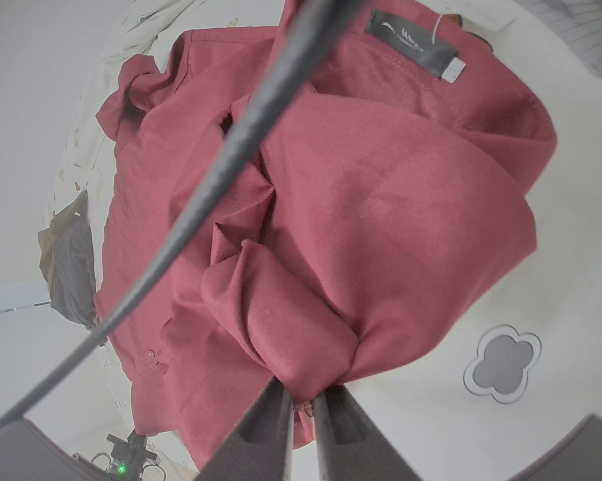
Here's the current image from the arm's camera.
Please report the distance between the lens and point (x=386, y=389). 9.8 cm
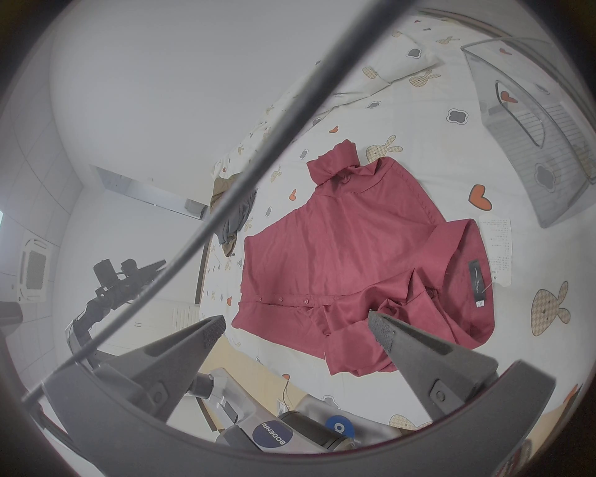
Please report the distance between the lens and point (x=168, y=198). 287.3 cm
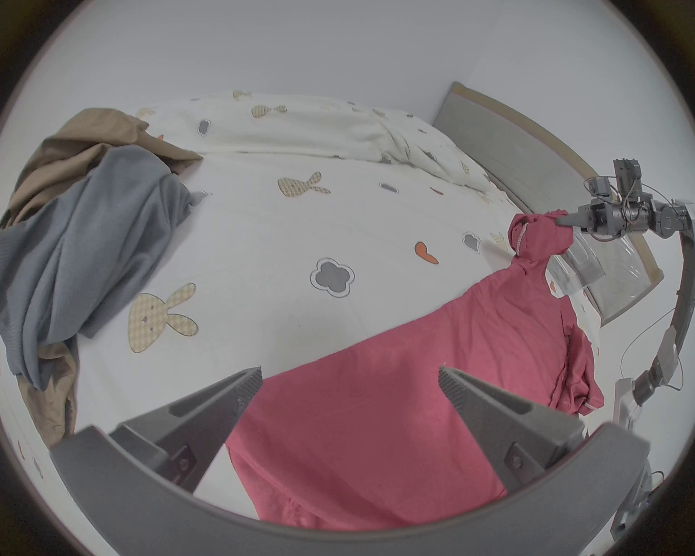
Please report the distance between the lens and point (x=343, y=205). 27.5 cm
